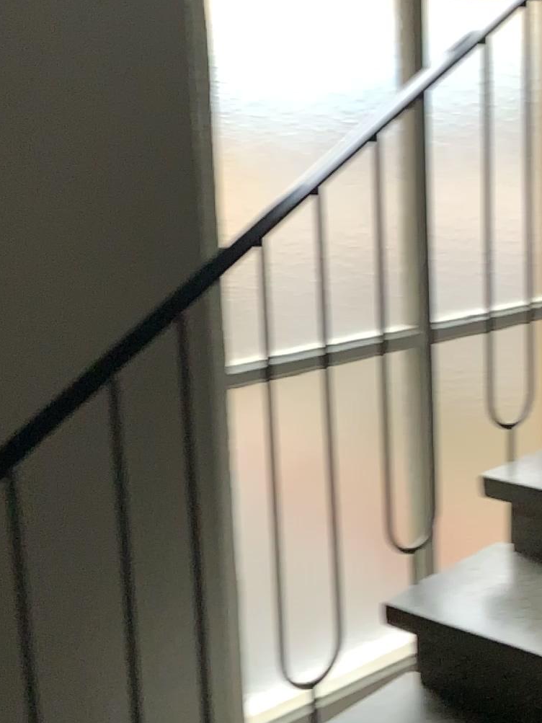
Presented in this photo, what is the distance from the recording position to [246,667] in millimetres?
2475

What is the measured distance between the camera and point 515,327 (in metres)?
3.30

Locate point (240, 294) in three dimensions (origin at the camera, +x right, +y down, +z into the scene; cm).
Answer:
(-6, -14, 243)

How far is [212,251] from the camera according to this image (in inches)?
78.9

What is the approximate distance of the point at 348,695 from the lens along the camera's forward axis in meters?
2.73

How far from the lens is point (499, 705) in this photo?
1.99 metres

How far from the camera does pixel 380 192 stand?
2.65 meters

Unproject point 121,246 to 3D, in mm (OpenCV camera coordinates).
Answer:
(-258, -199, 1991)

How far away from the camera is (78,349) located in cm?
196

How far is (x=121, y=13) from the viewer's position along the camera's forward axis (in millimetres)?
1924

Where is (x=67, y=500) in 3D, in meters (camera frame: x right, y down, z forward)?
(-0.35, 0.24, 1.99)

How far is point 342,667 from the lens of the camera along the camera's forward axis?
108 inches

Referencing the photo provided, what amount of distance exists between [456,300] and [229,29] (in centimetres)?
102
